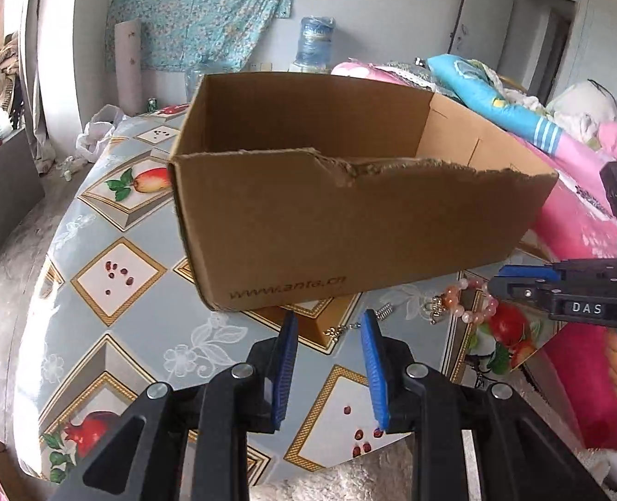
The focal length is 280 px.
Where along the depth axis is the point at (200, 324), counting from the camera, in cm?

17.7 centimeters.

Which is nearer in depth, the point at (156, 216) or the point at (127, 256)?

The point at (127, 256).

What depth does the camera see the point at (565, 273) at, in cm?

17.0 centimeters.

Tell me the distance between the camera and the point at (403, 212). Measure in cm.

15.6 centimeters.

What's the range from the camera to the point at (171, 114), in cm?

45.3 centimeters.

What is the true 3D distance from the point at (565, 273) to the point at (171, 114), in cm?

63.1 centimeters.

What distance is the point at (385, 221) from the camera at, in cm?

15.8 centimeters.

